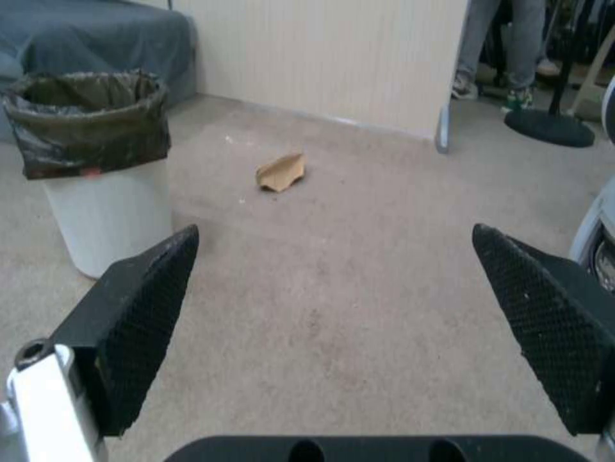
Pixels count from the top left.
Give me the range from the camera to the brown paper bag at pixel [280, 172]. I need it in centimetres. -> It's 97.8 centimetres away.
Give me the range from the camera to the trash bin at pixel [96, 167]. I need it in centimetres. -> It's 51.4 centimetres away.
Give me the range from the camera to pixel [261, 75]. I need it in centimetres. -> It's 153.6 centimetres away.
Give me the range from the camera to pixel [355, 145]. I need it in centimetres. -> It's 124.5 centimetres away.
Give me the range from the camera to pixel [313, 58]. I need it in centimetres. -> It's 144.0 centimetres away.
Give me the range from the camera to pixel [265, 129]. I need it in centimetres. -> It's 131.9 centimetres away.
